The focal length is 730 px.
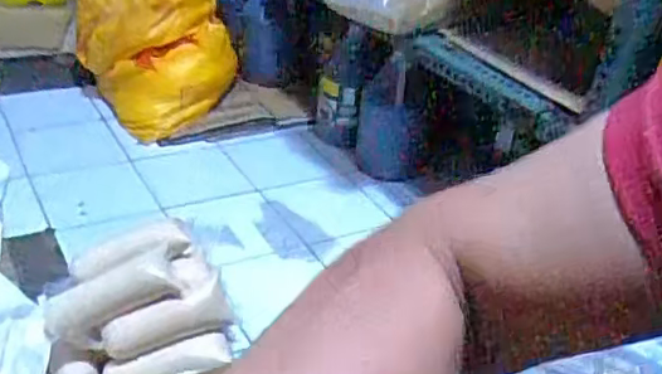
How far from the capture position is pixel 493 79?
114.9cm

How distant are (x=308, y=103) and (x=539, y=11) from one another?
77.3cm

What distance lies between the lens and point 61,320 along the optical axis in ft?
2.56

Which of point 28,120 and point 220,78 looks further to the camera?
point 220,78

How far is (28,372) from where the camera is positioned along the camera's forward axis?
0.71 meters

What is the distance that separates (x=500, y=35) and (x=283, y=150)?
2.210 feet

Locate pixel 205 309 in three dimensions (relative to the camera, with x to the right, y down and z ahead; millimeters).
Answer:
(-137, 133, 802)

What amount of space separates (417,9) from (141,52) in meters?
0.77

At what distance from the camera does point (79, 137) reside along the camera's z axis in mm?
1584

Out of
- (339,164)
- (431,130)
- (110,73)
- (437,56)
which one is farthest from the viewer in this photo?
(110,73)

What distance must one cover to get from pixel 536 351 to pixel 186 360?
0.58 m

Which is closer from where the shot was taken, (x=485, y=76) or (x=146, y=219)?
(x=485, y=76)

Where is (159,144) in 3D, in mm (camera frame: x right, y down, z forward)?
(-377, -94, 1603)

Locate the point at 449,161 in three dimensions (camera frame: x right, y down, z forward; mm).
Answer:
(252, -54, 1564)

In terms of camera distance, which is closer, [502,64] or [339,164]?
[502,64]

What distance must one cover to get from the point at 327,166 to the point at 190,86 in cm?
45.7

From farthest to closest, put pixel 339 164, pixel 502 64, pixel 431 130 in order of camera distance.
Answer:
pixel 339 164 > pixel 431 130 > pixel 502 64

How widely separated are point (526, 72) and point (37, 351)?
0.77 m

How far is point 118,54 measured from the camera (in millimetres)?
1757

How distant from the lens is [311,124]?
1.67m

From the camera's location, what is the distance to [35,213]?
1.29m

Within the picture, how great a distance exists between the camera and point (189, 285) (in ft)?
2.63

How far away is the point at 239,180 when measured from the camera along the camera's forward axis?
63.04 inches
